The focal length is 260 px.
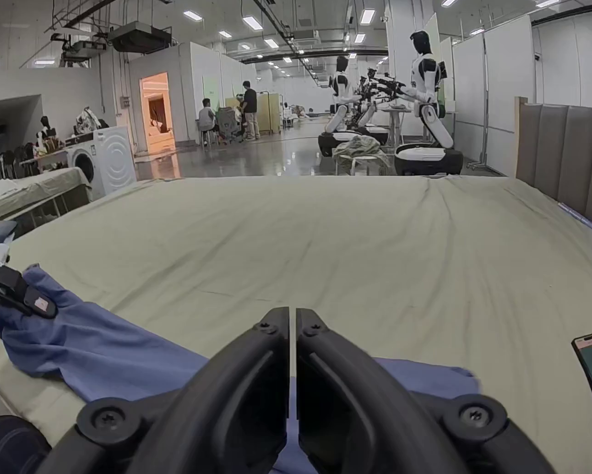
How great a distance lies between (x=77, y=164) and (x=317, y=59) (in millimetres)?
7553

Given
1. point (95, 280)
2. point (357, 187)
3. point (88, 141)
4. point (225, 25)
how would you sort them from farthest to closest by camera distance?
point (225, 25) > point (88, 141) > point (357, 187) > point (95, 280)

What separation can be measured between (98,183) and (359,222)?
279.9cm

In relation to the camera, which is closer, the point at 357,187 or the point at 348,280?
the point at 348,280

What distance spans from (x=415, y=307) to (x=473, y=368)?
5.22 inches

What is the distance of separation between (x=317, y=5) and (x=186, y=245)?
9649mm

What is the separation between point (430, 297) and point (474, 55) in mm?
3881

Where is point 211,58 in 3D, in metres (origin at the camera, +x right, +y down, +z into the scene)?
(-2.700, -5.598, 6.657)

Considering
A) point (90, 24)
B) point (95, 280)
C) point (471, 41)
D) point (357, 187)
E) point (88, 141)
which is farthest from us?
point (90, 24)

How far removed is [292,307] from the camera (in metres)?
0.388

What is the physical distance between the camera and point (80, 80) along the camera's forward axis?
4713mm

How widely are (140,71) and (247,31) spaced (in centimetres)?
375.3

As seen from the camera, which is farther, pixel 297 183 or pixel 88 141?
pixel 88 141

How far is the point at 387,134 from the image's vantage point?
4.666m

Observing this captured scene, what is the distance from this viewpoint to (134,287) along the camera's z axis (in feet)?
1.399

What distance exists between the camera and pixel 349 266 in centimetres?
47.6

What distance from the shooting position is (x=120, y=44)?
14.593ft

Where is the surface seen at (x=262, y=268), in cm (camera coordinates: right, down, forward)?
(-6.3, 5.9, 48.6)

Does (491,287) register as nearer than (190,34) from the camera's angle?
Yes

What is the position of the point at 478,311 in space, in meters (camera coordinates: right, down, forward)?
(0.276, 0.122, 0.328)

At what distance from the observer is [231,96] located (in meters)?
7.257

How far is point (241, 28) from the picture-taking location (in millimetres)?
6651

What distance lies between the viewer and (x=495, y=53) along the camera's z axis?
1924mm
